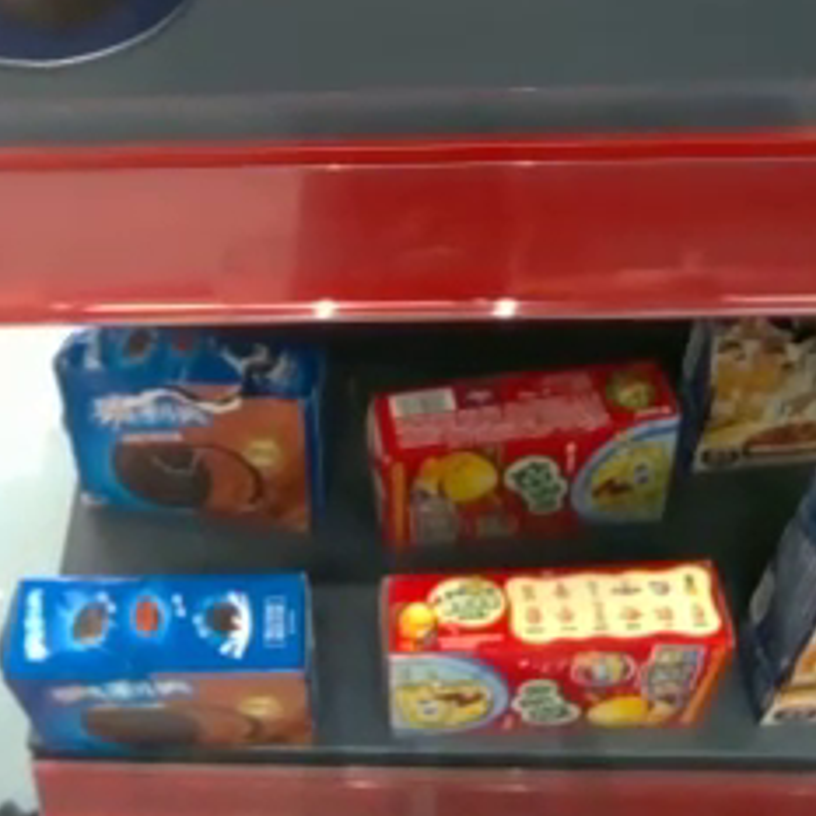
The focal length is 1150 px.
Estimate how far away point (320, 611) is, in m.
0.540
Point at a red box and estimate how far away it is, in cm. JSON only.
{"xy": [544, 649], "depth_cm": 46.8}
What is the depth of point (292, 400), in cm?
53.1
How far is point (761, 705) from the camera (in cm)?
49.9
